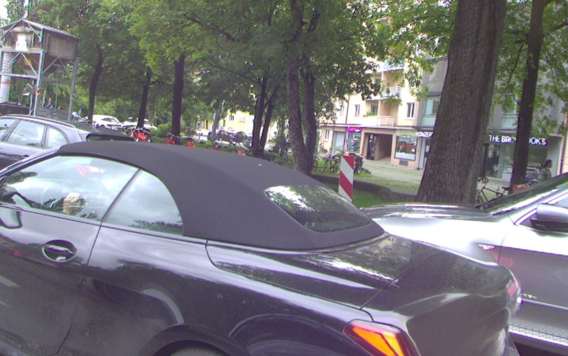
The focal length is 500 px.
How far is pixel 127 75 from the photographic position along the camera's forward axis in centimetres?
2991

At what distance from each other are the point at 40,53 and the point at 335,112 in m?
14.6

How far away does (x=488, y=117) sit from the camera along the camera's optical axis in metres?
9.93

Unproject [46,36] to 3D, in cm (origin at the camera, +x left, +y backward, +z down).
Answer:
(873, -1741, -497)

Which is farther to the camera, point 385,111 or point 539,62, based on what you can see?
point 385,111

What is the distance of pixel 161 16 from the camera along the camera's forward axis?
1038cm

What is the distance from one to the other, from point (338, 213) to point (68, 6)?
18.4 meters

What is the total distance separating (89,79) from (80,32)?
21.1 feet

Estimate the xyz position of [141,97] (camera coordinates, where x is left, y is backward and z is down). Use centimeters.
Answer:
(998, -3394, -541)

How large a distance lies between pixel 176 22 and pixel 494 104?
7.75m

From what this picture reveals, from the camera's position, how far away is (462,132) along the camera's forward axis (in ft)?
32.1

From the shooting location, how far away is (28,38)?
1764cm

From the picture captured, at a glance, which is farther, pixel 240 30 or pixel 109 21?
pixel 109 21

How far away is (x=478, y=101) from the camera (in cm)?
972

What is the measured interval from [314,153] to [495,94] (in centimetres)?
584

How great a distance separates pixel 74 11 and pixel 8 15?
5620 centimetres

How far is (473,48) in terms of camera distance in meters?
9.83

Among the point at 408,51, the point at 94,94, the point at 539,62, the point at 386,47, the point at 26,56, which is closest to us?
the point at 386,47

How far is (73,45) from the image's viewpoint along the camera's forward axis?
18592 millimetres

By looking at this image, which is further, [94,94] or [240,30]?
[94,94]

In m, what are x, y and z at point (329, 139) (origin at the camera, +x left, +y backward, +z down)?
(-5.30, -60.62, -4.55)

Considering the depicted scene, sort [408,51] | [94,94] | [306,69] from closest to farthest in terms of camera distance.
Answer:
[306,69]
[408,51]
[94,94]

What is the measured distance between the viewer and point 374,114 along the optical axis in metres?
51.7
